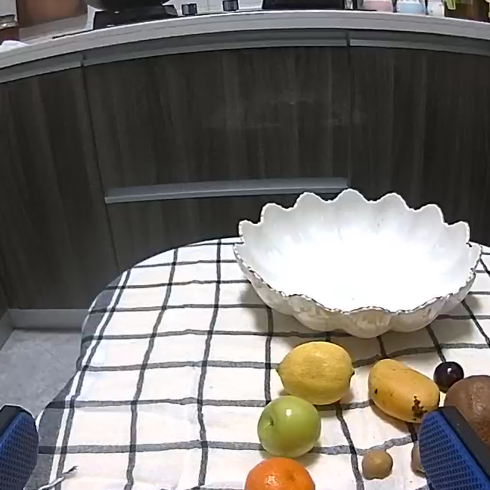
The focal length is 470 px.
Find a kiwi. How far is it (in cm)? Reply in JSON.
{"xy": [479, 396], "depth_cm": 31.4}
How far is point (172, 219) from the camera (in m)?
1.12
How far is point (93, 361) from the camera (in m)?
0.46
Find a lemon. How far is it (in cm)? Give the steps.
Position in the image: (315, 372)
Edges: (284, 357), (349, 384)
Size in pixels = sqrt((349 - 284)^2 + (384 - 357)^2) = 70 px
Actual size ≈ 5.9 cm
Depth = focal length * actual size / size in pixels = 470 * 5.9 / 70 = 39.6 cm
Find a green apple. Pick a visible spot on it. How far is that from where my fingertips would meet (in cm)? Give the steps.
Where the fingertips would meet: pixel (227, 398), depth ≈ 13.1 cm
Green apple: pixel (290, 426), depth ≈ 32.3 cm
Ahead = object depth - fingertip depth = 32.3 - 13.1 = 19.2 cm
Right of the fingertips ≈ 4.6 cm
Down from the fingertips ≈ 7.3 cm
Straight-line distance = sqrt(ahead^2 + right^2 + down^2) = sqrt(19.2^2 + 4.6^2 + 7.3^2) = 21.0 cm
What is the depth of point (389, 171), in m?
1.02
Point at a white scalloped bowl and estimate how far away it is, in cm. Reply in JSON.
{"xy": [348, 263], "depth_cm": 59.3}
